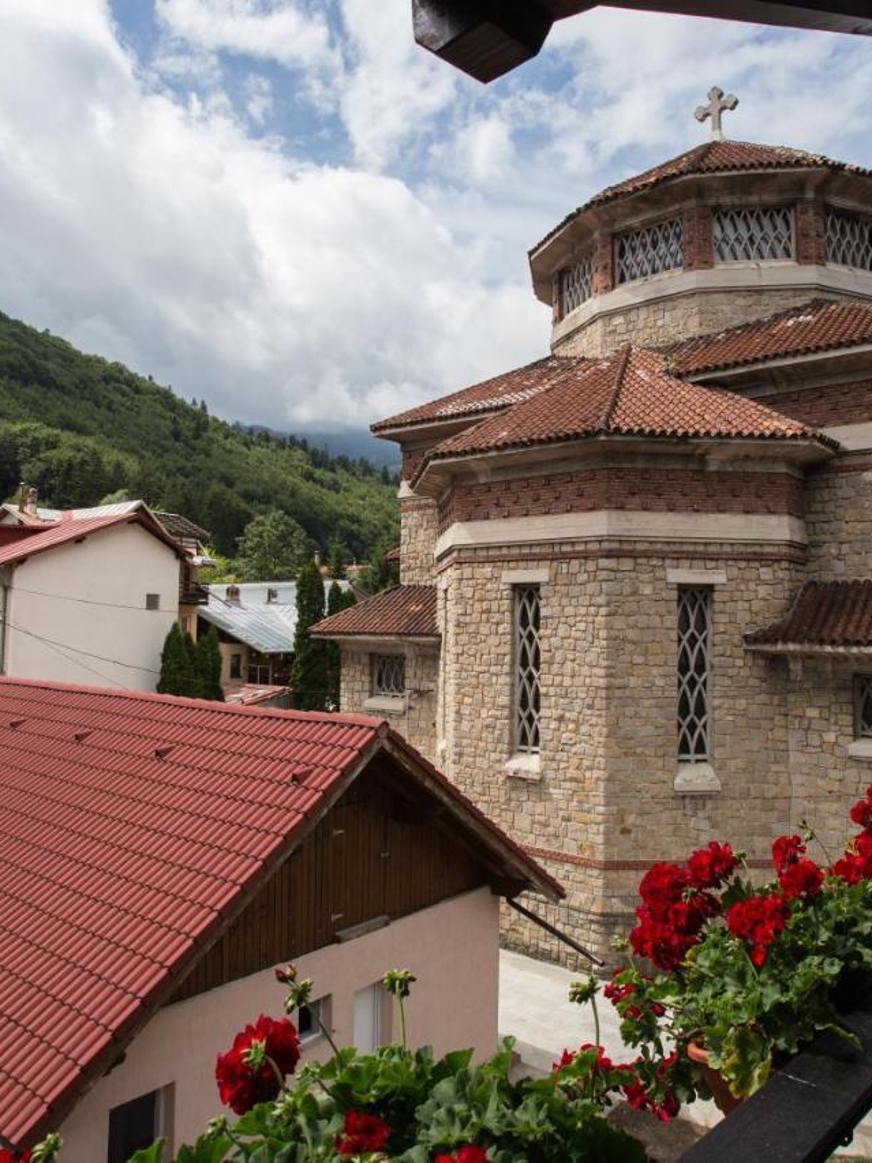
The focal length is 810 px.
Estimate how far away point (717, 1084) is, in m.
1.770
